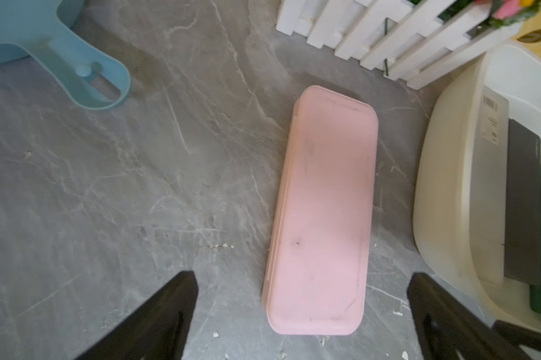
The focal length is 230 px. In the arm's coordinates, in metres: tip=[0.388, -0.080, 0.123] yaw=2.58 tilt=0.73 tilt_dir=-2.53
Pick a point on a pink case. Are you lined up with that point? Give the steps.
Pink case: at (323, 213)
Going straight down, the gripper lands at: (255, 242)
Error right in the picture ≈ 0.054 m
Error up in the picture ≈ 0.025 m
Picture right, in the arm's axes = (cos(yaw), sin(yaw)) = (cos(2.58), sin(2.58)) = (-0.846, 0.533)
Picture up, in the arm's axes = (-sin(yaw), cos(yaw)) = (-0.533, -0.846)
Move = error right * picture right + error up * picture up = 0.054 * (-0.846, 0.533) + 0.025 * (-0.533, -0.846) = (-0.059, 0.008) m
Target = tip + move = (0.388, -0.080) + (-0.059, 0.008) = (0.329, -0.072) m
Length of the move = sqrt((-0.059)^2 + 0.008^2) = 0.060 m
Lined up (within 0.02 m)? 0.060 >= 0.02, so no
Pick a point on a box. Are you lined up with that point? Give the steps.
Box: at (441, 179)
Going straight down, the gripper lands at: (255, 242)
Error right in the picture ≈ 0.178 m
Error up in the picture ≈ 0.055 m
Picture right, in the arm's axes = (cos(yaw), sin(yaw)) = (cos(2.58), sin(2.58)) = (-0.846, 0.533)
Picture up, in the arm's axes = (-sin(yaw), cos(yaw)) = (-0.533, -0.846)
Move = error right * picture right + error up * picture up = 0.178 * (-0.846, 0.533) + 0.055 * (-0.533, -0.846) = (-0.180, 0.048) m
Target = tip + move = (0.388, -0.080) + (-0.180, 0.048) = (0.208, -0.032) m
Length of the move = sqrt((-0.180)^2 + 0.048^2) = 0.186 m
Lined up (within 0.02 m)? 0.186 >= 0.02, so no
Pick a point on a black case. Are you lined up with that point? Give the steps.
Black case: at (521, 199)
Going straight down, the gripper lands at: (255, 242)
Error right in the picture ≈ 0.336 m
Error up in the picture ≈ 0.037 m
Picture right, in the arm's axes = (cos(yaw), sin(yaw)) = (cos(2.58), sin(2.58)) = (-0.846, 0.533)
Picture up, in the arm's axes = (-sin(yaw), cos(yaw)) = (-0.533, -0.846)
Move = error right * picture right + error up * picture up = 0.336 * (-0.846, 0.533) + 0.037 * (-0.533, -0.846) = (-0.304, 0.148) m
Target = tip + move = (0.388, -0.080) + (-0.304, 0.148) = (0.084, 0.068) m
Length of the move = sqrt((-0.304)^2 + 0.148^2) = 0.338 m
Lined up (within 0.02 m)? 0.338 >= 0.02, so no
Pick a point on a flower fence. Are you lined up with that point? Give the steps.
Flower fence: at (374, 25)
Going straight down, the gripper lands at: (255, 242)
Error right in the picture ≈ 0.100 m
Error up in the picture ≈ 0.193 m
Picture right, in the arm's axes = (cos(yaw), sin(yaw)) = (cos(2.58), sin(2.58)) = (-0.846, 0.533)
Picture up, in the arm's axes = (-sin(yaw), cos(yaw)) = (-0.533, -0.846)
Move = error right * picture right + error up * picture up = 0.100 * (-0.846, 0.533) + 0.193 * (-0.533, -0.846) = (-0.187, -0.110) m
Target = tip + move = (0.388, -0.080) + (-0.187, -0.110) = (0.201, -0.190) m
Length of the move = sqrt((-0.187)^2 + (-0.110)^2) = 0.217 m
Lined up (within 0.02 m)? 0.217 >= 0.02, so no
